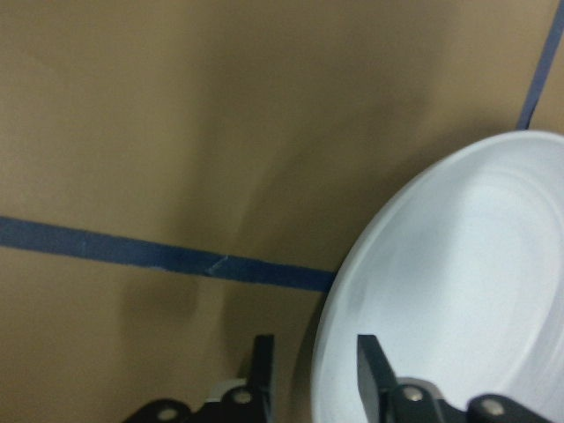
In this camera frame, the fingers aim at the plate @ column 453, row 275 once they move up.
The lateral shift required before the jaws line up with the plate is 0.075 m to the right.
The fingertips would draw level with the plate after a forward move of 0.055 m.
